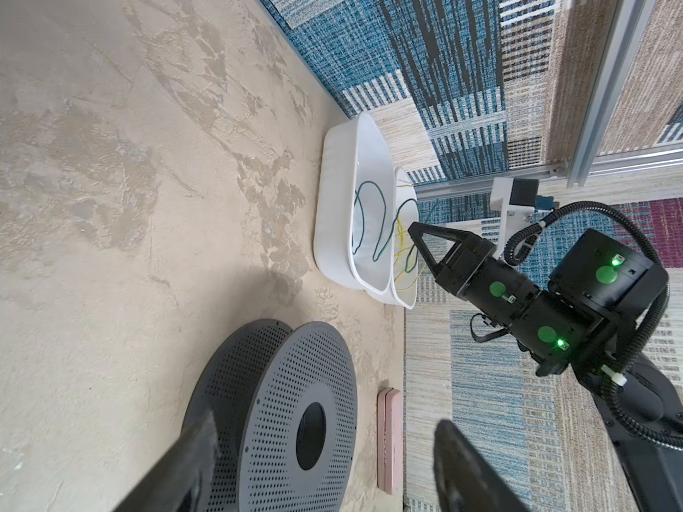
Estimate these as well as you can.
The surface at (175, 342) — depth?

0.262 meters

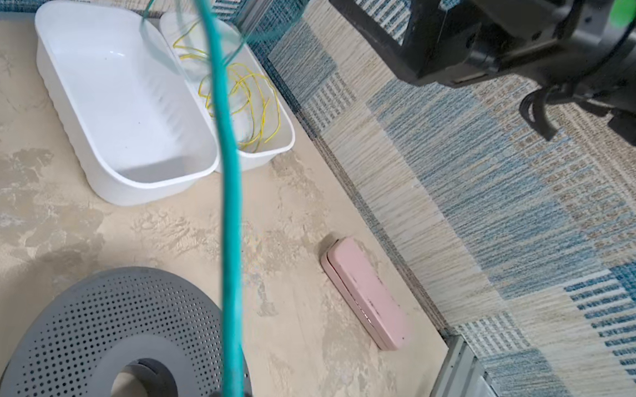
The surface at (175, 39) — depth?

0.537 meters

